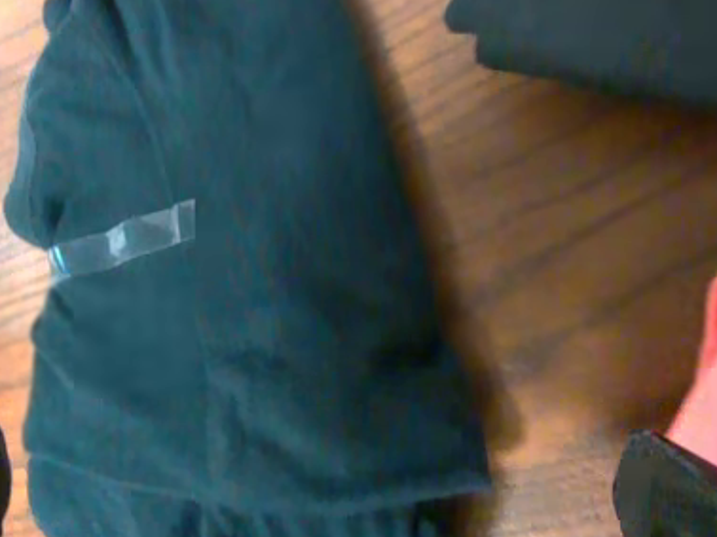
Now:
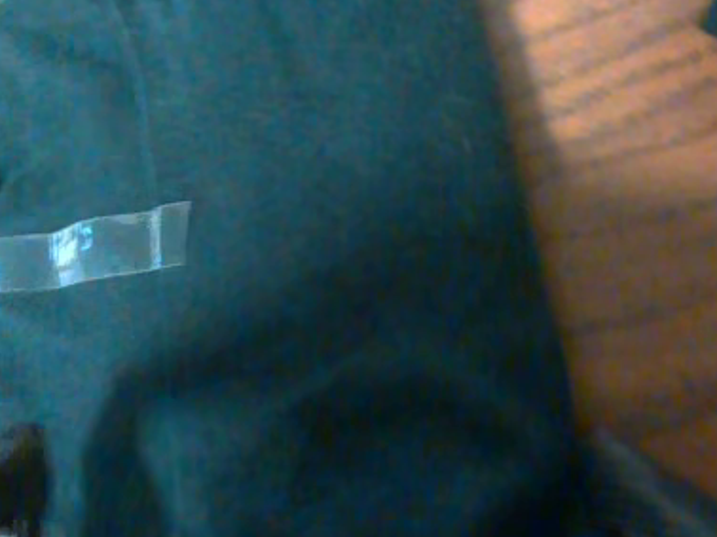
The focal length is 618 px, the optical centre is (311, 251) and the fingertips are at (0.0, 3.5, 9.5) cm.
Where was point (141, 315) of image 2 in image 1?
[173, 274]
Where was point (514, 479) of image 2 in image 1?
[396, 328]
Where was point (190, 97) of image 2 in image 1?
[186, 134]
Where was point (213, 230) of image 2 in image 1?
[211, 215]
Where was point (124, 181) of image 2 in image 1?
[149, 192]
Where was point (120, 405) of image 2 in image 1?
[166, 327]
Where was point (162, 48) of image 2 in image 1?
[164, 105]
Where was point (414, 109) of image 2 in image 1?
[327, 127]
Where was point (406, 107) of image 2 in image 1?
[323, 126]
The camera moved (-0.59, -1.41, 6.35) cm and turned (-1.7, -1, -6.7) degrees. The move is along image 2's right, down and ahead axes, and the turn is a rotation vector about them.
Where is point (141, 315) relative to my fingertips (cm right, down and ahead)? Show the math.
In image 1: (173, 274)
Lens distortion: small
With the camera's turn undone = (173, 274) rotated by (1.7, 1, 6.7) degrees = (184, 240)
Parallax in y = 240 - 315 = -75 px
Pixels from centre = 240 - 251 = -11 px
Depth = (focal length × move down - pixels from centre × move ahead) / parallax = (618 × (-1.41) - (-11) × 6.35) / (-75) = (-871.38 - (-69.85)) / (-75) = -801.53 / (-75) = 10.7 cm
Right of the camera = (x - centre x) × depth / focal length = (141 - 311) × 10.7 / 618 = -2.9 cm
Down from the camera = (y - centre y) × depth / focal length = (315 - 251) × 10.7 / 618 = 1.1 cm
From the fingertips = (right, down, depth) - fingertips = (-2.9, 1.1, 10.7) - (0.0, 3.5, 9.5) = (-2.9, -2.4, 1.2) cm
Between the fingers? no
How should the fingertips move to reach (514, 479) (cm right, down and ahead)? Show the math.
In image 1: (396, 328)
Lens distortion: small
With the camera's turn undone = (396, 328) rotated by (1.7, 1, 6.7) degrees = (398, 320)
Parallax in y = 320 - 479 = -159 px
Pixels from centre = 320 - 251 = 69 px
Depth = (focal length × move down - pixels from centre × move ahead) / parallax = (618 × (-1.41) - 69 × 6.35) / (-159) = (-871.38 - 438.15) / (-159) = -1309.53 / (-159) = 8.2 cm
Right of the camera = (x - centre x) × depth / focal length = (514 - 311) × 8.2 / 618 = 2.7 cm
Down from the camera = (y - centre y) × depth / focal length = (479 - 251) × 8.2 / 618 = 3.0 cm
From the fingertips = (right, down, depth) - fingertips = (2.7, 3.0, 8.2) - (0.0, 3.5, 9.5) = (2.7, -0.5, -1.3) cm
Between the fingers? maybe
